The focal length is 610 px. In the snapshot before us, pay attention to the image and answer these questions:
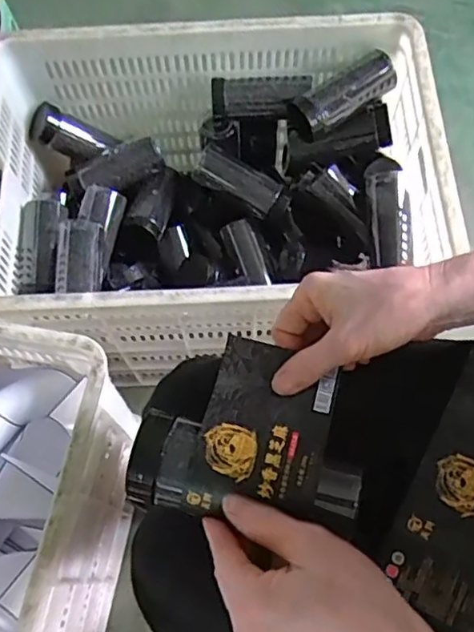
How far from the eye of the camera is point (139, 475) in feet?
1.354

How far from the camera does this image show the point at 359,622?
31.5 cm

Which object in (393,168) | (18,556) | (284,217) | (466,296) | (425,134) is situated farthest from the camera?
(284,217)

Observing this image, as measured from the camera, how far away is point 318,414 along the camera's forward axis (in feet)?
1.386

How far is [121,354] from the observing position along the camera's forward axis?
2.902 feet

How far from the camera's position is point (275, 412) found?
0.420 metres

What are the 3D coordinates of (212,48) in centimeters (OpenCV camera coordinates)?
(-3.4, -38.0, 88.6)

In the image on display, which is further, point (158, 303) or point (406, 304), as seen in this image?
point (158, 303)

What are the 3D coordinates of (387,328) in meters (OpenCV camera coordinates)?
(0.097, 0.008, 0.390)

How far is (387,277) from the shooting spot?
1.298 ft

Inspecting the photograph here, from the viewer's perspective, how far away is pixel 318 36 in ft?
2.869

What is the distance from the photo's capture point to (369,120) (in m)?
0.917

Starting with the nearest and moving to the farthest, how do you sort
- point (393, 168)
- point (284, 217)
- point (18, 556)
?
1. point (18, 556)
2. point (393, 168)
3. point (284, 217)

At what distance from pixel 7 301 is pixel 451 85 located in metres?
1.025

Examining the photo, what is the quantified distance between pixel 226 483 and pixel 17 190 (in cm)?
66.3

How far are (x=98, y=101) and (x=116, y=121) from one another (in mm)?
49

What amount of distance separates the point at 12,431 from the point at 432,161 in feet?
2.057

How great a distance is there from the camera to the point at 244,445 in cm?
40.4

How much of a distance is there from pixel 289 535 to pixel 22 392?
0.476 m

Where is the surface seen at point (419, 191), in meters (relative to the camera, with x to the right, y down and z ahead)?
(0.253, -0.172, 0.842)

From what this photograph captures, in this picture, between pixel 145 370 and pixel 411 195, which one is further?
pixel 145 370

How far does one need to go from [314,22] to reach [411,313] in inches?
23.92

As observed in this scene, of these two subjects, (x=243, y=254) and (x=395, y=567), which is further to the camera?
(x=243, y=254)
